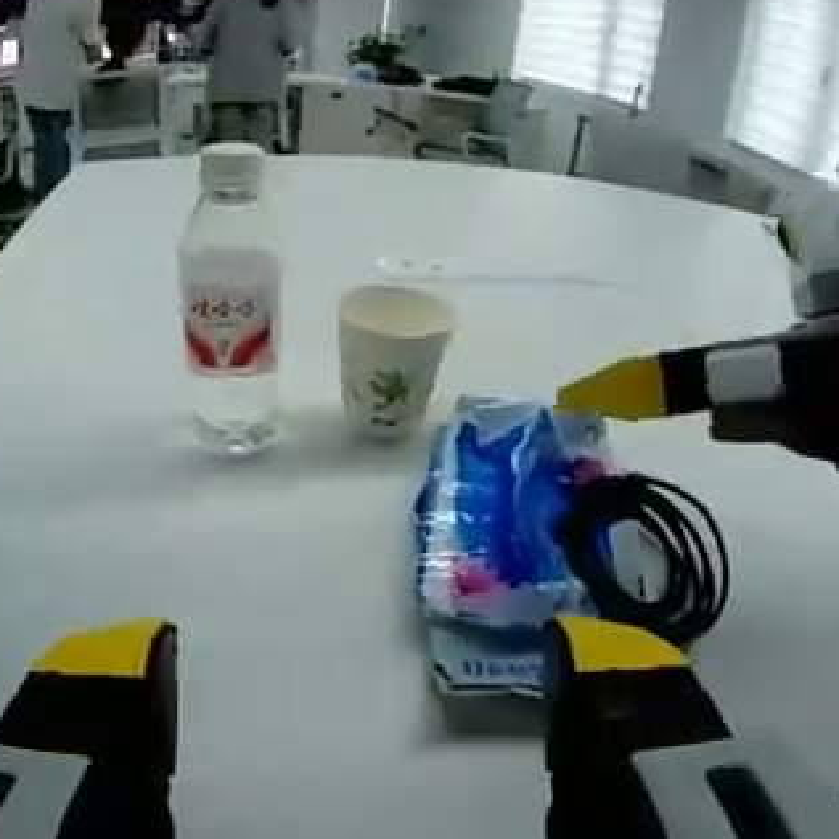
(1) In the horizontal range covered by the blue-and-white plastic wrapper at pixel <509, 461> and the bottle at pixel <226, 258>, is the bottle at pixel <226, 258> at the left or right end?
Solution: Left.
(2) To crop the bottle at pixel <226, 258> out of this picture while leaving the blue-and-white plastic wrapper at pixel <509, 461> in, which edge, right or left, should the crop come from?
Solution: Left.
(3) Suppose the image is rotated 180 degrees. Which of the bottle at pixel <226, 258> or the blue-and-white plastic wrapper at pixel <509, 461> would end up nearer the top edge?
Solution: The blue-and-white plastic wrapper.
